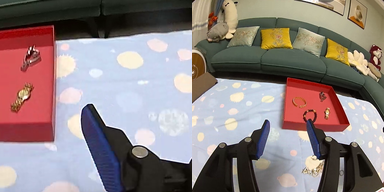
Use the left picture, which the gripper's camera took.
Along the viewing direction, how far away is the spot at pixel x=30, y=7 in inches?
34.0 in
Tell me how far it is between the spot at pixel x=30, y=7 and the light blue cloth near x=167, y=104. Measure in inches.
29.4 in
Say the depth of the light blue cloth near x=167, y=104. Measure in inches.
13.9 in
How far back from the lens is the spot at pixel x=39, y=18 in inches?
37.0 in
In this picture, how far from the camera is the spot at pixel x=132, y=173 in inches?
3.1 in
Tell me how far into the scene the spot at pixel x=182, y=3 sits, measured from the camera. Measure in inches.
39.2 in
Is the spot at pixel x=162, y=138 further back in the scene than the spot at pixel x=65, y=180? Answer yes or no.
Yes
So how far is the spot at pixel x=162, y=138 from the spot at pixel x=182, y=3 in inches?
35.7 in
